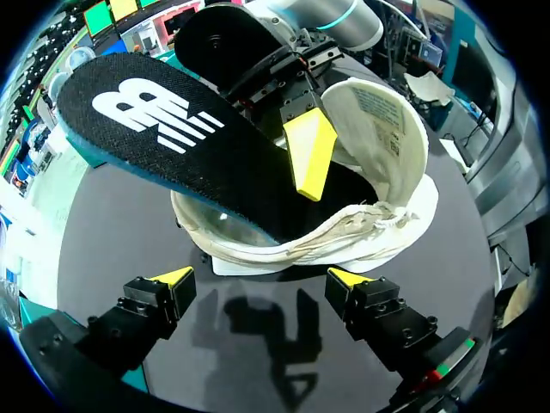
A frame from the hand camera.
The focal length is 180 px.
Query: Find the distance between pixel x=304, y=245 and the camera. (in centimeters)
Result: 10.6
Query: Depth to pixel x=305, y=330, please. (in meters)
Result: 0.152
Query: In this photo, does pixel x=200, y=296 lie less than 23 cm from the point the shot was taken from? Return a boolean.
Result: True
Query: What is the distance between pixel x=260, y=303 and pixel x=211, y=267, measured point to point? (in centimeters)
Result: 6.8
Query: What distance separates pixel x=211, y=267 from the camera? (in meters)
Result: 0.192
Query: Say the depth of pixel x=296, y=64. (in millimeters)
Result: 92
